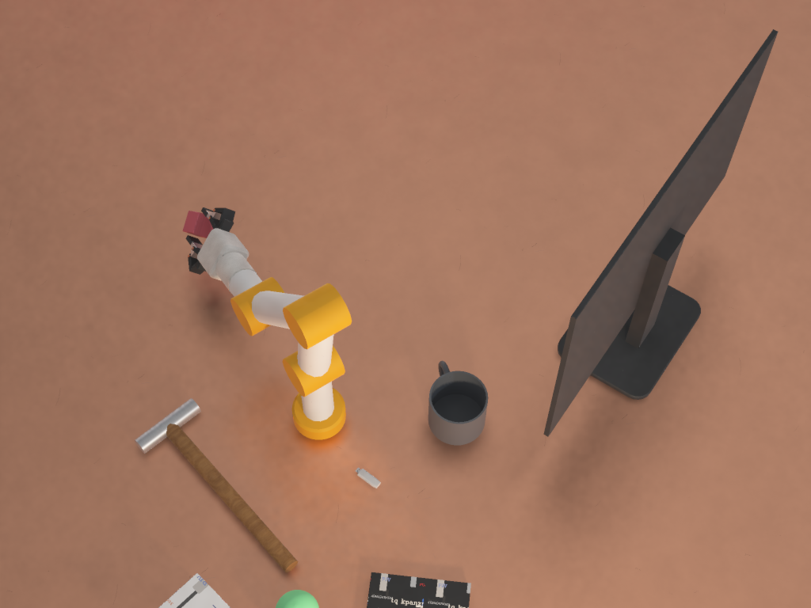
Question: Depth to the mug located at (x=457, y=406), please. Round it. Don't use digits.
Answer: two hundred eleven centimetres

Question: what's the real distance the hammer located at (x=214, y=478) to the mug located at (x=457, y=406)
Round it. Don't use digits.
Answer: forty centimetres

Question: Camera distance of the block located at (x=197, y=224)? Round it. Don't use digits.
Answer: two hundred fifteen centimetres

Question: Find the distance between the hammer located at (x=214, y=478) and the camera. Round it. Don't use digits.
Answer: two hundred two centimetres

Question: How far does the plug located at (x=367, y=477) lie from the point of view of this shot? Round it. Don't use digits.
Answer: two hundred four centimetres

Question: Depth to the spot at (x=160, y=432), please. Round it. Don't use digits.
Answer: two hundred six centimetres

